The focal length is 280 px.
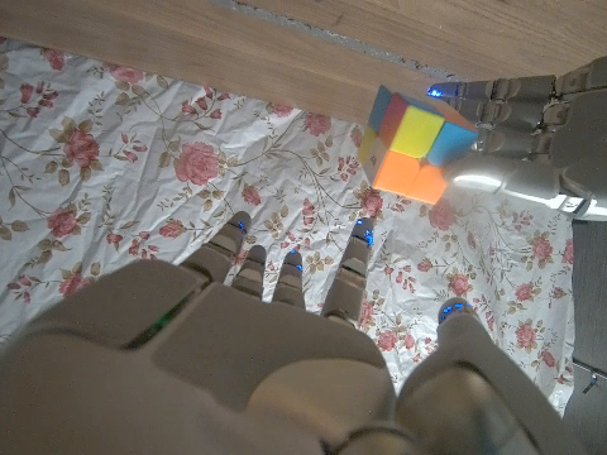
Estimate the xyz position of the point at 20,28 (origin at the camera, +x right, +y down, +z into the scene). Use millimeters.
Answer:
(-413, -269, 453)

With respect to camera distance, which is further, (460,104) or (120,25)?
(120,25)

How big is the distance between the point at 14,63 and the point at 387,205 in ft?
2.35

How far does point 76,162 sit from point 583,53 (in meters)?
0.77

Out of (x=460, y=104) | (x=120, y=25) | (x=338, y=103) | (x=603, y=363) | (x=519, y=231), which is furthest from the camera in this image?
(x=603, y=363)

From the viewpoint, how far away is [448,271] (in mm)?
690

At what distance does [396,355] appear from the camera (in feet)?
2.22

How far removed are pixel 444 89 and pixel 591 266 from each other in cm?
197.8

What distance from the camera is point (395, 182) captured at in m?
0.18

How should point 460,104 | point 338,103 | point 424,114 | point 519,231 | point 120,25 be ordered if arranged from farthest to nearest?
point 519,231 > point 338,103 > point 120,25 > point 460,104 > point 424,114

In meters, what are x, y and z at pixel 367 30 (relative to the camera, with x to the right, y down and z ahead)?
(0.078, -0.218, 0.344)

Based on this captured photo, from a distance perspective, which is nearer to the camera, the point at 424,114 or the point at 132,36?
the point at 424,114

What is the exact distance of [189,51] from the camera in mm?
449

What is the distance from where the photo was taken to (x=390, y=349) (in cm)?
67.1

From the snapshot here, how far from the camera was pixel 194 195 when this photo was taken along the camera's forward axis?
57.7cm

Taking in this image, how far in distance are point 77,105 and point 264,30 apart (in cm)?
37.6

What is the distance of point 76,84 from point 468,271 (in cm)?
90.7

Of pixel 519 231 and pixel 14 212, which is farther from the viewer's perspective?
pixel 519 231

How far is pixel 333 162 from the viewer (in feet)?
2.08

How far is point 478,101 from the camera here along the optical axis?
233 millimetres

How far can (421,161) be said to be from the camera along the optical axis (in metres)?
0.17

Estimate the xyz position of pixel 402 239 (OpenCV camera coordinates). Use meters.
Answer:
(0.239, 0.027, 0.664)

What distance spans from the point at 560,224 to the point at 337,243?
75.1 centimetres
